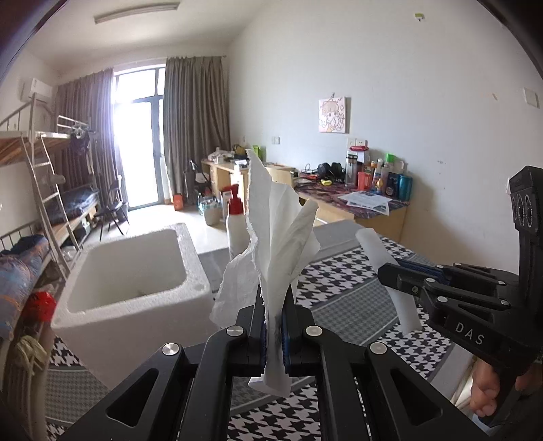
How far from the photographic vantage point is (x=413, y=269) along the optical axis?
135 millimetres

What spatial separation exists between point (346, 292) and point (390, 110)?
125.2 cm

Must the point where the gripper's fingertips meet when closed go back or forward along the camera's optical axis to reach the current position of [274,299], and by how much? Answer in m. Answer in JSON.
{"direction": "back", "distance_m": 0.033}

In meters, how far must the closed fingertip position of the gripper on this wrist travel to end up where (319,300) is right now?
0.277

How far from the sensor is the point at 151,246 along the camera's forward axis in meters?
0.269

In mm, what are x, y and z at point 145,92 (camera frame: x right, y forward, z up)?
(-2264, 2510, 2547)

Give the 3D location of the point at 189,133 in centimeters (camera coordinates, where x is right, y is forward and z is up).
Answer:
(-146.1, 313.2, 179.4)

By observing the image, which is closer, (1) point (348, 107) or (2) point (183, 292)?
(2) point (183, 292)

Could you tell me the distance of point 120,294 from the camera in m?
0.255

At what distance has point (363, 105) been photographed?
115.4 cm

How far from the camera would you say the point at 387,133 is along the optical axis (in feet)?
3.546

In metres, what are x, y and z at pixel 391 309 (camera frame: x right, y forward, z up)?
(0.227, 0.338, -0.141)

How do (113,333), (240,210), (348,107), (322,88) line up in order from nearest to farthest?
(113,333) < (240,210) < (348,107) < (322,88)

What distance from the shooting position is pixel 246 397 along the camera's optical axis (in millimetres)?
207

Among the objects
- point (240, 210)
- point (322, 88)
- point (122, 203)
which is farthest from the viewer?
point (122, 203)

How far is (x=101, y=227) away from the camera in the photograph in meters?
2.162

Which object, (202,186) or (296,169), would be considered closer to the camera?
(296,169)

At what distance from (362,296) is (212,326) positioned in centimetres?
31.4

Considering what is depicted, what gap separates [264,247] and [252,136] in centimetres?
299.0

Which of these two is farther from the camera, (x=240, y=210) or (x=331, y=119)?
(x=331, y=119)

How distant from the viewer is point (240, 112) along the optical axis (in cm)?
285.2

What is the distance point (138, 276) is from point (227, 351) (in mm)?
277

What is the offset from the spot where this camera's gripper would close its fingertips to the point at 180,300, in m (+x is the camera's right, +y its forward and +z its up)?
(-0.075, 0.021, -0.017)

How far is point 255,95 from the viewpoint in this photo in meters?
2.379

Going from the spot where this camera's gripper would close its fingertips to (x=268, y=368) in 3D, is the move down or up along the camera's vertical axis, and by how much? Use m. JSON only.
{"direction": "down", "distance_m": 0.032}

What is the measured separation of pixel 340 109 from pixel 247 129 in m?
1.814

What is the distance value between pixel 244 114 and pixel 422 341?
10.914 feet
